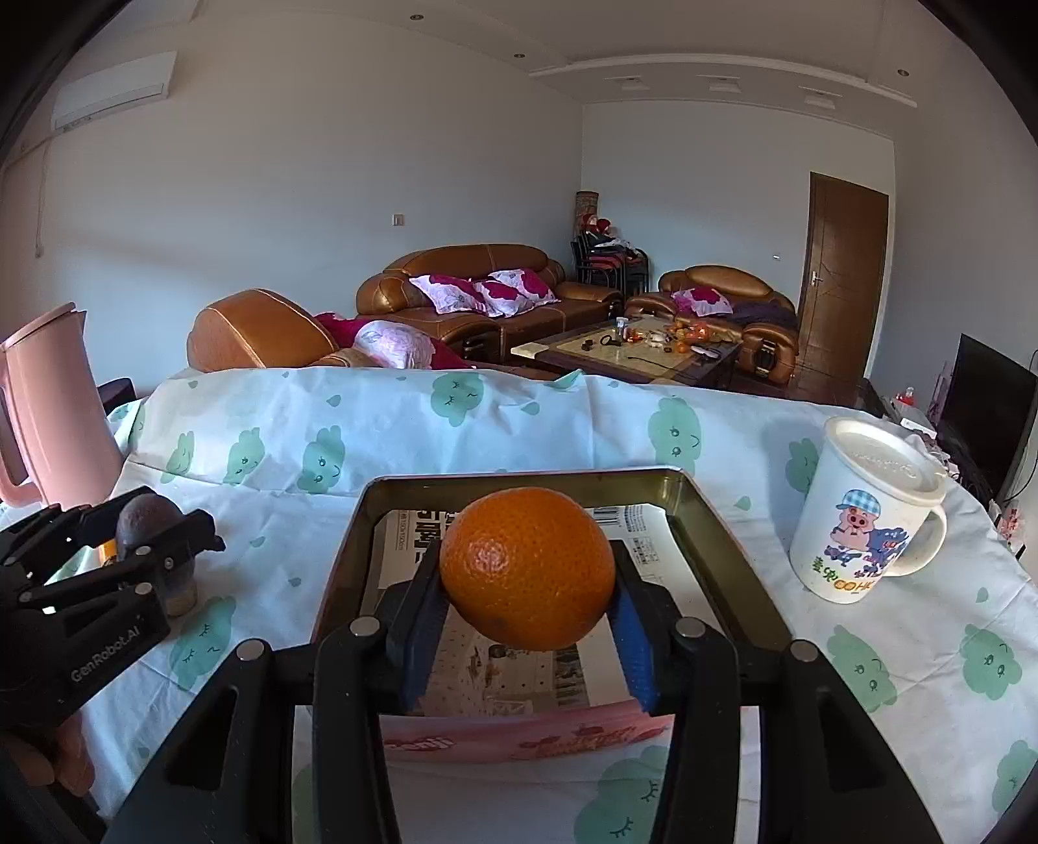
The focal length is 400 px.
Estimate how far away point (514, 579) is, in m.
0.087
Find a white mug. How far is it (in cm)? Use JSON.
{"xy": [859, 537], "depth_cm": 16.2}
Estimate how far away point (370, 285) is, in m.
2.356
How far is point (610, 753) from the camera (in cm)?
13.0
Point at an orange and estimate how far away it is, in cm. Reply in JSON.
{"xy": [527, 569], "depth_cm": 8.8}
